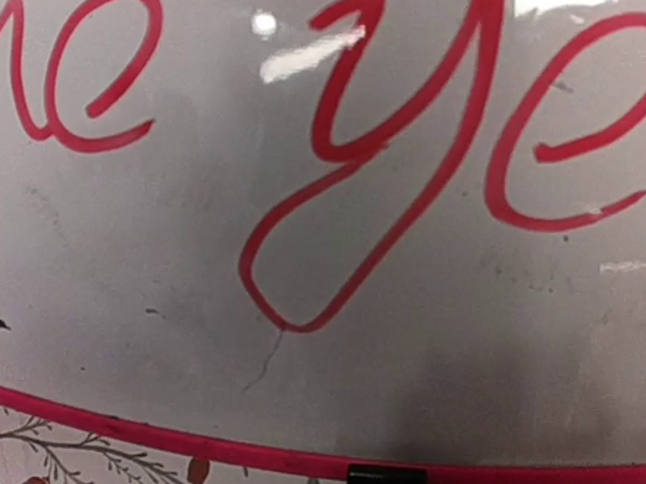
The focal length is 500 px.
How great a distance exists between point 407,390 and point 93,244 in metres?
0.06

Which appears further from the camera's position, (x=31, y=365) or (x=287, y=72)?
(x=31, y=365)

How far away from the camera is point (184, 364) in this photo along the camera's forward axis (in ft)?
0.28

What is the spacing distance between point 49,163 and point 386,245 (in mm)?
59

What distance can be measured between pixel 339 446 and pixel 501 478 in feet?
0.10

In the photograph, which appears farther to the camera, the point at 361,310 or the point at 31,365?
the point at 31,365

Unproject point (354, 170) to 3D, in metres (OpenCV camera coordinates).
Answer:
(0.004, -0.010, 0.068)

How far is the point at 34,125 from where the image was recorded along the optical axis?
0.247ft

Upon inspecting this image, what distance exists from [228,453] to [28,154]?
68 millimetres

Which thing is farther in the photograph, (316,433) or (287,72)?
(316,433)

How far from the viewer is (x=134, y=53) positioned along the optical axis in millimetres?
68

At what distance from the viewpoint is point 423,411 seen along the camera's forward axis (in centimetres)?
8.1

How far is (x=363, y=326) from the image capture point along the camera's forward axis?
7.7cm

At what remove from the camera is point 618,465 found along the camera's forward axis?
0.08m

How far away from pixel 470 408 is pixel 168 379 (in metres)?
0.06

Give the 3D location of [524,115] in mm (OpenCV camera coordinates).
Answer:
(26, -17, 60)

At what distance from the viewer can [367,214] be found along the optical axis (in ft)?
0.23

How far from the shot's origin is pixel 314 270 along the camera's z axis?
7.5 cm

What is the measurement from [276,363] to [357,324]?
1.6 cm

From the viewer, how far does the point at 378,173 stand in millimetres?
67

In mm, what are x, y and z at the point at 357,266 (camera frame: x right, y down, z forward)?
(5, 4, 73)
